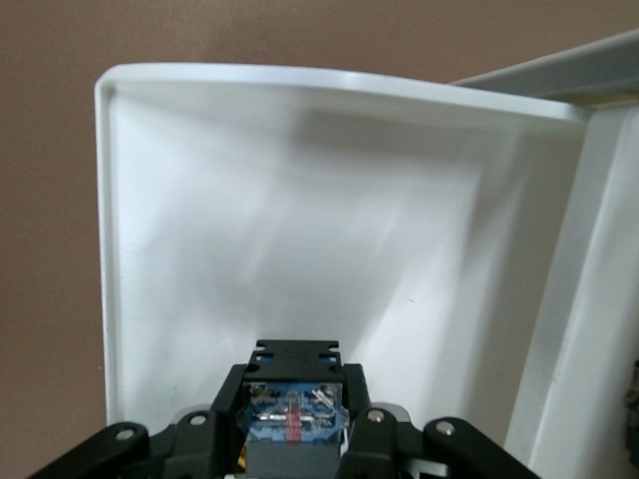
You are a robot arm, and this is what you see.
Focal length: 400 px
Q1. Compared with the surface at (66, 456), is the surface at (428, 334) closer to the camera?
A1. no

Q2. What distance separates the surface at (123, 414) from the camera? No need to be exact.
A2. The depth is 17 cm.

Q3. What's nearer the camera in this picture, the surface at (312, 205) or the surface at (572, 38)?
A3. The surface at (312, 205) is closer.

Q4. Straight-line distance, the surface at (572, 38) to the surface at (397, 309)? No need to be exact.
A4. About 22 cm, straight-line.

